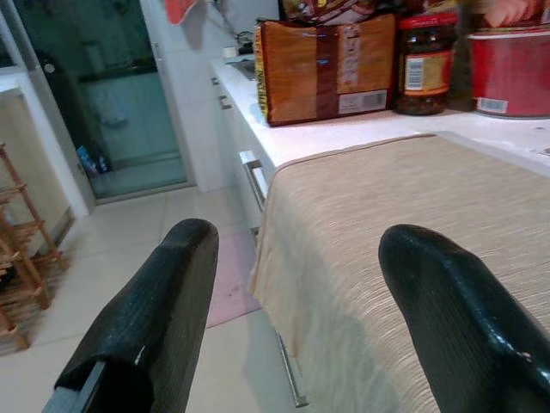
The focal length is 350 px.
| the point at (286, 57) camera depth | 432mm. |
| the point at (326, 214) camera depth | 249mm. |
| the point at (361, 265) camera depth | 193mm. |
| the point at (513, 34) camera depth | 347mm. |
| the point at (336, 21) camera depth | 422mm. |
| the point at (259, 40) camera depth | 428mm. |
